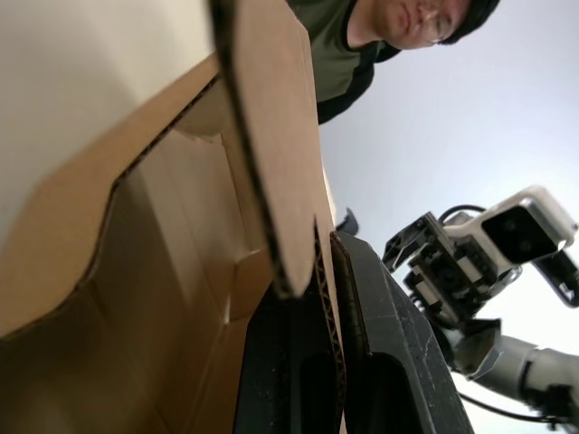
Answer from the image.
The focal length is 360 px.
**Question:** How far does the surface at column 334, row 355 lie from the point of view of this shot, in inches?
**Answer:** I'd say 2.3 inches.

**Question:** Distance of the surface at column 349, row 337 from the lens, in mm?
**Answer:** Roughly 62 millimetres.

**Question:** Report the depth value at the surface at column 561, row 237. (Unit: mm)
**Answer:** Maybe 224 millimetres.

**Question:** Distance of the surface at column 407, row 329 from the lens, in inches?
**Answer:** It's about 2.5 inches away.

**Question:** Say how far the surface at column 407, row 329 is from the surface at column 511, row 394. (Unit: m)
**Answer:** roughly 0.390 metres

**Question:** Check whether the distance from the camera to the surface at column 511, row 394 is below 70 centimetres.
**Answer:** Yes.

